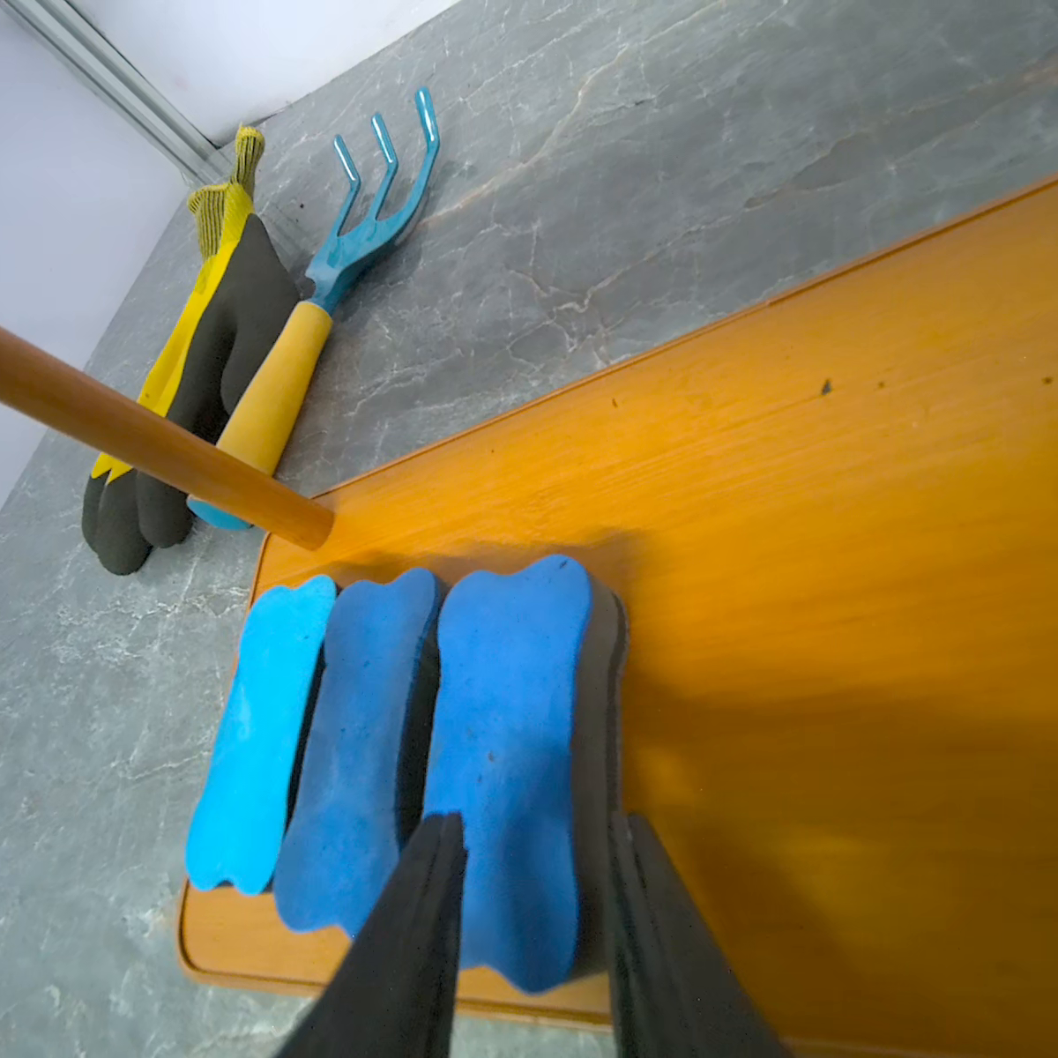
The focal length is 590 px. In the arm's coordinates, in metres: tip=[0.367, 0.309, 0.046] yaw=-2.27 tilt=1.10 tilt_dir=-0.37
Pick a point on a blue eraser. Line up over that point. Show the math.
Blue eraser: pixel (519, 761)
Spot straight below the gripper: (537, 853)
Error right in the image ≈ -0.003 m
Error up in the image ≈ 0.013 m
Image right, in the arm's axes = (cos(yaw), sin(yaw)) = (cos(-2.27), sin(-2.27)) = (-0.644, -0.765)
Image up, in the arm's axes = (-sin(yaw), cos(yaw)) = (0.765, -0.644)
Move = error right × image right + error up × image up = -0.003 × (-0.644, -0.765) + 0.013 × (0.765, -0.644) = (0.012, -0.006) m
Target = tip + move = (0.367, 0.309) + (0.012, -0.006) = (0.379, 0.303) m
Length of the move = √(0.012² + (-0.006)²) = 0.013 m
Lined up already (within 0.02 m)? 0.013 < 0.02, so yes
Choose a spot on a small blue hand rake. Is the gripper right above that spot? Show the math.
Small blue hand rake: pixel (374, 202)
Spot straight below the gripper: (537, 853)
Error right in the image ≈ -0.111 m
Error up in the image ≈ 0.281 m
Image right, in the arm's axes = (cos(yaw), sin(yaw)) = (cos(-2.27), sin(-2.27)) = (-0.644, -0.765)
Image up, in the arm's axes = (-sin(yaw), cos(yaw)) = (0.765, -0.644)
Move = error right × image right + error up × image up = -0.111 × (-0.644, -0.765) + 0.281 × (0.765, -0.644) = (0.286, -0.096) m
Target = tip + move = (0.367, 0.309) + (0.286, -0.096) = (0.653, 0.213) m
Length of the move = √(0.286² + (-0.096)²) = 0.302 m
Lined up (within 0.02 m)? 0.302 ≥ 0.02, so no
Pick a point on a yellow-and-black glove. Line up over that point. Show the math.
Yellow-and-black glove: pixel (215, 366)
Spot straight below the gripper: (537, 853)
Error right in the image ≈ -0.181 m
Error up in the image ≈ 0.194 m
Image right, in the arm's axes = (cos(yaw), sin(yaw)) = (cos(-2.27), sin(-2.27)) = (-0.644, -0.765)
Image up, in the arm's axes = (-sin(yaw), cos(yaw)) = (0.765, -0.644)
Move = error right × image right + error up × image up = -0.181 × (-0.644, -0.765) + 0.194 × (0.765, -0.644) = (0.265, 0.014) m
Target = tip + move = (0.367, 0.309) + (0.265, 0.014) = (0.632, 0.323) m
Length of the move = √(0.265² + 0.014²) = 0.265 m
Lined up already (within 0.02 m)? 0.265 ≥ 0.02, so no
